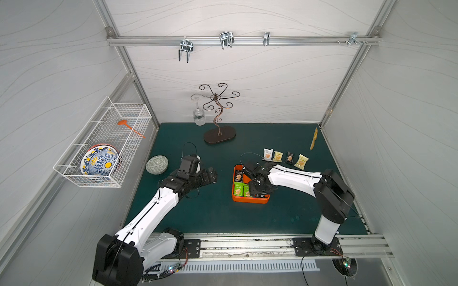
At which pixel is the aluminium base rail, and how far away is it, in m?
(286, 246), 0.764 m
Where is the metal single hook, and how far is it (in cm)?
(266, 40), 79.8 cm
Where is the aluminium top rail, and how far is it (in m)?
(111, 41), 0.789 m
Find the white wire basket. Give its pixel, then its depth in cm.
(103, 150), 62.4 cm
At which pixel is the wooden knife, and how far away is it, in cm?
(312, 145), 111.8 cm
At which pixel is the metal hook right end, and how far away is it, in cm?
(353, 38), 77.9 cm
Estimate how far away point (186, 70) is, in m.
0.968
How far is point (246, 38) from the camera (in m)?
0.794
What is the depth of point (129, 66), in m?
0.908
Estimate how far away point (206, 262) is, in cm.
72.2
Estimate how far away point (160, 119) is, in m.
1.231
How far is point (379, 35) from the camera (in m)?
0.794
